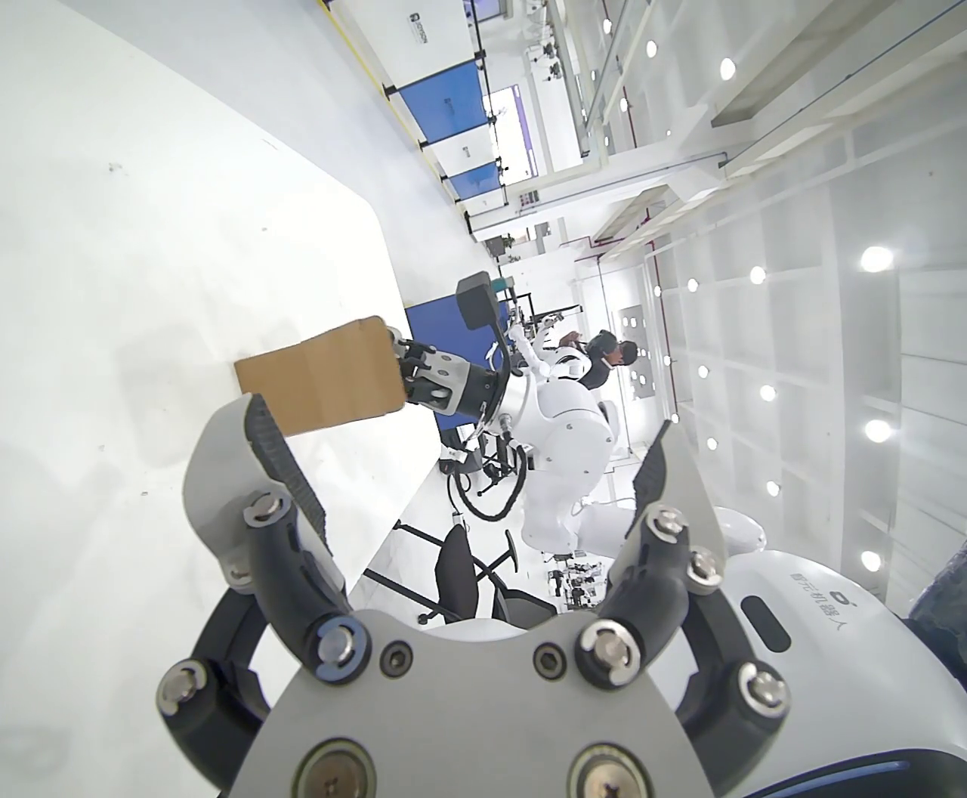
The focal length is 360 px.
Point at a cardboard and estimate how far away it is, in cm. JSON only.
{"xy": [337, 378], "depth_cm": 32.1}
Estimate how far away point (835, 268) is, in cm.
349.8
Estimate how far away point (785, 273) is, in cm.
408.2
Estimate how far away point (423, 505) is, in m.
2.515
